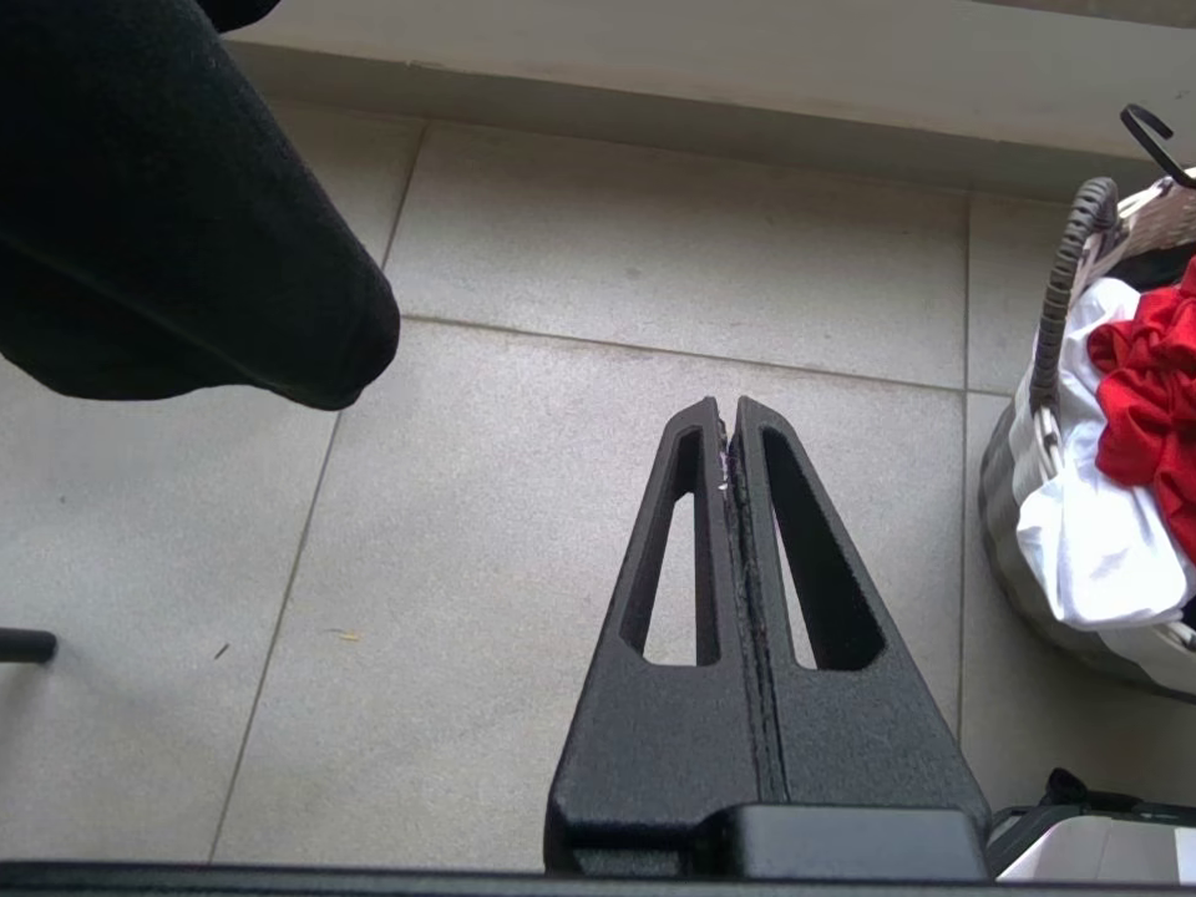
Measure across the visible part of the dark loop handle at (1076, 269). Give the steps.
Actual size: about 12.7 cm
Edge pixels: (1031, 406), (1107, 178)
Apparent size = sqrt((1107 - 1031)^2 + (406 - 178)^2) = 240 px
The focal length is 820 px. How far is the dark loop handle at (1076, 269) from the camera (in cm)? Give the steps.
Depth = focal length * actual size / apparent size = 820 * 12.7 / 240 = 43.4 cm
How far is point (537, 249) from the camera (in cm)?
88.2
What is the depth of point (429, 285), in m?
0.866
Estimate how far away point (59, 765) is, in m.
0.715
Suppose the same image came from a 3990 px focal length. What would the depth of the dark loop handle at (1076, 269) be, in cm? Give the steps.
Depth = focal length * actual size / apparent size = 3990 * 12.7 / 240 = 211.1 cm
